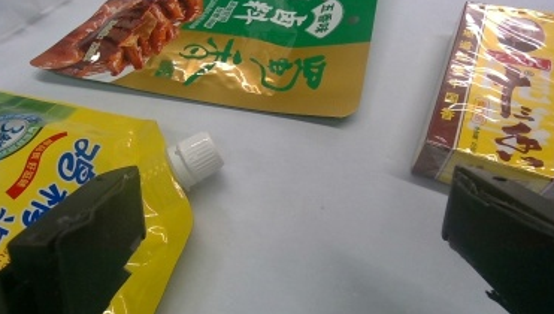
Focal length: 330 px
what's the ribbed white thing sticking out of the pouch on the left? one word cap
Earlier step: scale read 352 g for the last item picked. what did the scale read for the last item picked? The scale read 352 g.
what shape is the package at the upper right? It's a rectangular box.
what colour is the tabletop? light grey
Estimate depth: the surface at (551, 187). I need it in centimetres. 12.8 centimetres
